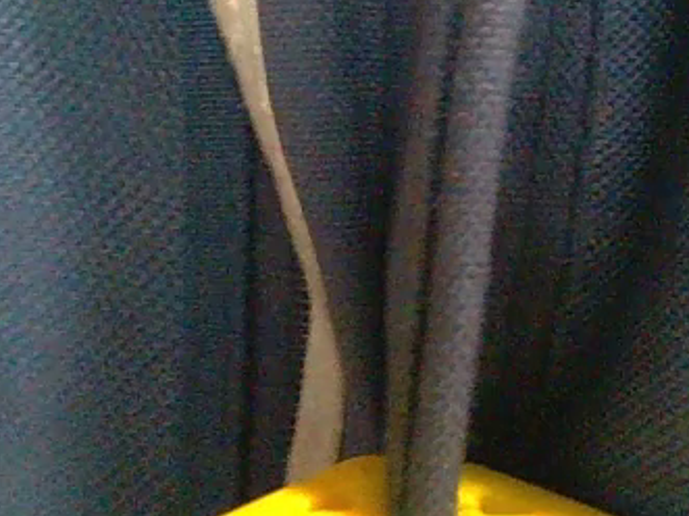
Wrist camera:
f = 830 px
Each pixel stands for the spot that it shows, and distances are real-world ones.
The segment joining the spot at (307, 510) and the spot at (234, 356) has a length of 0.04 m.
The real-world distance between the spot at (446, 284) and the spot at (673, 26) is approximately 0.03 m.
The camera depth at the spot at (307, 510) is 0.08 m.
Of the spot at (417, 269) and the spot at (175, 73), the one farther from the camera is the spot at (175, 73).
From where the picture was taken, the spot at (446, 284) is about 0.07 m away.
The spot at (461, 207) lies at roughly 0.07 m from the camera.
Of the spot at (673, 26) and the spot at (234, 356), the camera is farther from the spot at (234, 356).
